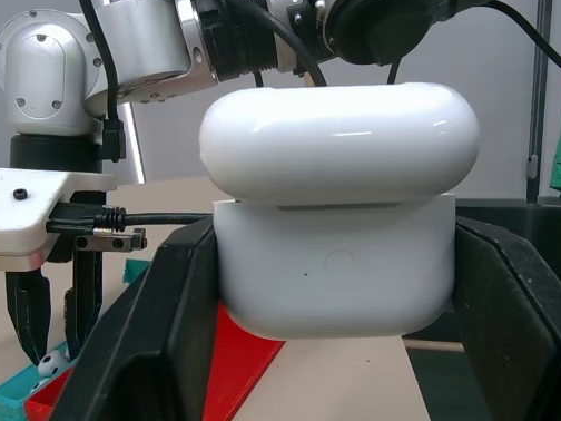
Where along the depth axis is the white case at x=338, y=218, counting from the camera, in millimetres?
approx. 85 mm
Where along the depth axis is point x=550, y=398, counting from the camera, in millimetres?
approx. 60 mm
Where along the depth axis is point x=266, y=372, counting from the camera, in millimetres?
approx. 241 mm
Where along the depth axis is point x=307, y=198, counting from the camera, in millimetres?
approx. 78 mm
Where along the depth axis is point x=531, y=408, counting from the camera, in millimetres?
approx. 63 mm
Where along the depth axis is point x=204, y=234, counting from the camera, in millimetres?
approx. 88 mm
